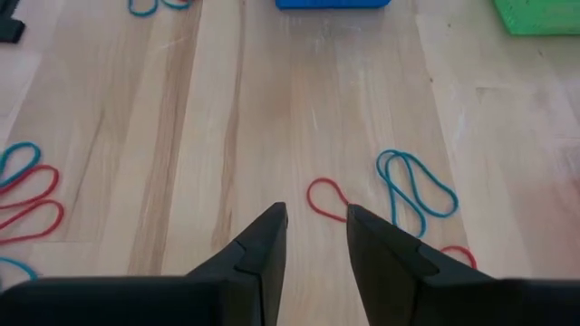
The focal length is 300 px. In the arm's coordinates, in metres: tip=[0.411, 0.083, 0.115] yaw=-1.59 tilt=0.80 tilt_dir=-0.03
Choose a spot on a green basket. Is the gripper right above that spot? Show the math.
Green basket: pixel (535, 17)
Where the gripper would land: (303, 258)
Gap right in the image ≈ 0.236 m
Gap up in the image ≈ 0.233 m
Image right, in the arm's axes = (cos(yaw), sin(yaw)) = (cos(-1.59), sin(-1.59)) = (-0.019, -1.000)
Image up, in the arm's axes = (-sin(yaw), cos(yaw)) = (1.000, -0.019)
Move = gap right * image right + gap up * image up = 0.236 * (-0.019, -1.000) + 0.233 * (1.000, -0.019) = (0.229, -0.240) m
New position = tip + move = (0.411, 0.083) + (0.229, -0.240) = (0.640, -0.157) m
Length of the move = sqrt(0.229^2 + (-0.240)^2) = 0.332 m
Lined up (within 0.02 m)? 0.332 >= 0.02, so no
